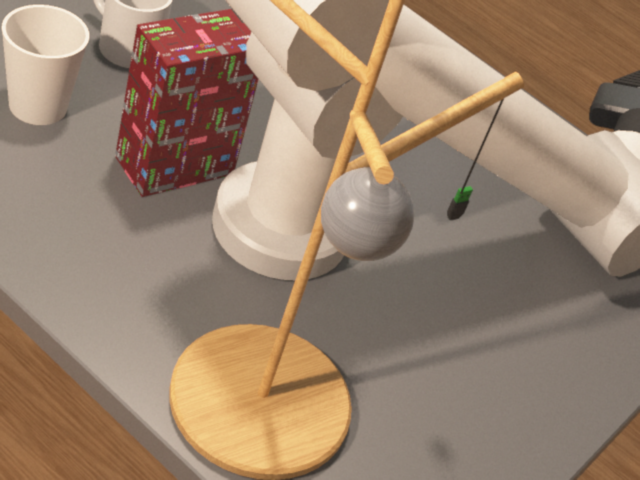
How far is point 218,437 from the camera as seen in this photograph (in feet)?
3.29

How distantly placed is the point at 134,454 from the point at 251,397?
33.37 inches

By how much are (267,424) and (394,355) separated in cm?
16.0

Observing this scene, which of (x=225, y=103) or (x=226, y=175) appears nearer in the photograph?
(x=225, y=103)

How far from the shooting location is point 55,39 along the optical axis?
4.023 feet

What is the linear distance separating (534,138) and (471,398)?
9.49 inches

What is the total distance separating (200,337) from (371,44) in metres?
0.29

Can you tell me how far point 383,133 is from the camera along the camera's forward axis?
1078 millimetres

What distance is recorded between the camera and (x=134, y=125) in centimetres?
116.4

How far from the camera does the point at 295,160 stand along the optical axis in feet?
3.58

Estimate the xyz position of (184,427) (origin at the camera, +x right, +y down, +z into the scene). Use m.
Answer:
(-0.110, 0.152, 1.005)

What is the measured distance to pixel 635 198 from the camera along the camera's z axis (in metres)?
1.21

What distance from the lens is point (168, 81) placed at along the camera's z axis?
3.586 ft

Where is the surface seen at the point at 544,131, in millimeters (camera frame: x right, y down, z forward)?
(204, -99, 1128)

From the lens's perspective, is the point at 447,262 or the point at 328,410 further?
the point at 447,262

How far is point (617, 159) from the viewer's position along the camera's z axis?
4.048 ft

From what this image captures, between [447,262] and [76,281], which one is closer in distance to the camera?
[76,281]
